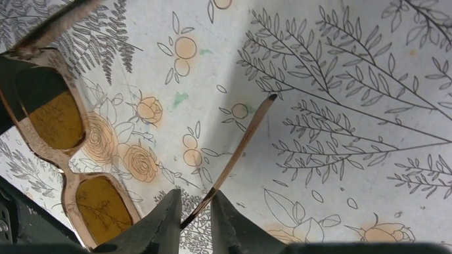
Does the TCP fall short of the sunglasses seen at <103, 207> after 2.5 centimeters along its heading? Yes or no?
Answer: Yes
Please report the left/right offset of the sunglasses seen at <103, 207> from the gripper. A rough figure will do. Reply in plain English.
Answer: The sideways correction needed to align the end effector with the sunglasses seen at <103, 207> is 8 centimeters to the left.
